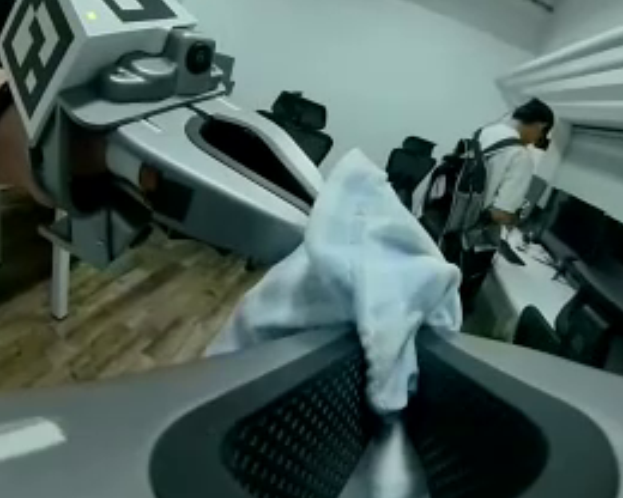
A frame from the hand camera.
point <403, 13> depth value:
3.46 metres
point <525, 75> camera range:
2.58 metres
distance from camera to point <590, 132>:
2.35 metres
